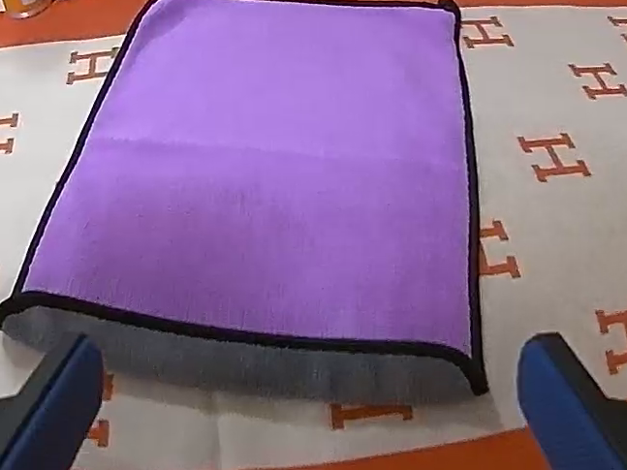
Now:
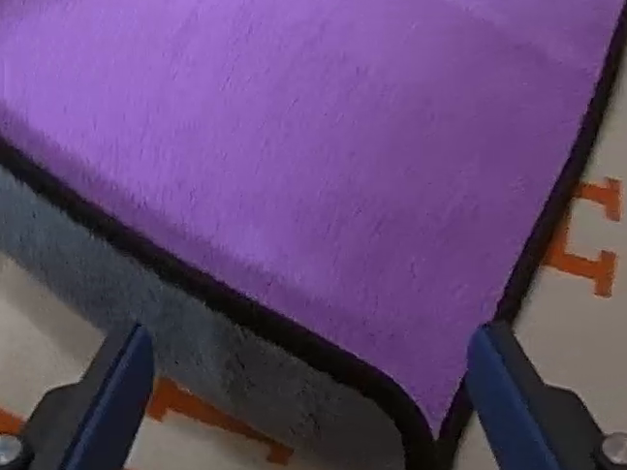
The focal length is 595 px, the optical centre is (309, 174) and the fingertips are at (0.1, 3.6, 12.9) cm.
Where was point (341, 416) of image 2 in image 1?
[428, 374]
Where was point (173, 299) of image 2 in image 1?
[333, 359]
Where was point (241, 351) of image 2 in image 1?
[374, 366]
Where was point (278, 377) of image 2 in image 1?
[395, 371]
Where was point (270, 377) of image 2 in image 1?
[391, 373]
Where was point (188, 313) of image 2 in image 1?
[343, 362]
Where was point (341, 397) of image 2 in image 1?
[425, 364]
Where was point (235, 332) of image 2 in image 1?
[369, 358]
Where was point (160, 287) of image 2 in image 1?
[325, 356]
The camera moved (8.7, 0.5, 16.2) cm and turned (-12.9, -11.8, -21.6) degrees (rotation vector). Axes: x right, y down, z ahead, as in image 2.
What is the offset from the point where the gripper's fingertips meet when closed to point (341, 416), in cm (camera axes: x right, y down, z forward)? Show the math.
In image 1: (428, 374)
Lens distortion: large, but it mostly cancels out here
Corrected for the turn = (428, 374) rotated by (12.9, 11.8, 21.6) degrees = (490, 294)
Disparity in x = 490 - 341 = 149 px
Pixels from centre = 490 - 309 = 181 px
Depth = (focal length * move right - pixels from centre * move ahead) / disparity = (595 * 8.7 - 181 * 16.2) / 149 = (5176.5 - 2932.2) / 149 = 2244.3 / 149 = 15.1 cm
Right of the camera: about 0.9 cm
Down from the camera: about 6.5 cm
Offset = (right, down, depth) - fingertips = (0.9, 6.5, 15.1) - (0.1, 3.6, 12.9) = (0.8, 2.9, 2.2) cm
Would the fingertips close on that exact spot? no
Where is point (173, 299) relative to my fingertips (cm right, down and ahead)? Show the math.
In image 1: (333, 359)
Lens distortion: small
Corrected for the turn = (333, 359) rotated by (12.9, 11.8, 21.6) degrees = (408, 243)
Disparity in x = 408 - 173 = 235 px
Pixels from centre = 408 - 309 = 99 px
Depth = (focal length * move right - pixels from centre * move ahead) / disparity = (595 * 8.7 - 99 * 16.2) / 235 = (5176.5 - 1603.8) / 235 = 3572.7 / 235 = 15.2 cm
Right of the camera: about -3.6 cm
Down from the camera: about 3.3 cm
Offset = (right, down, depth) - fingertips = (-3.6, 3.3, 15.2) - (0.1, 3.6, 12.9) = (-3.7, -0.3, 2.3) cm
Would the fingertips close on that exact spot? no
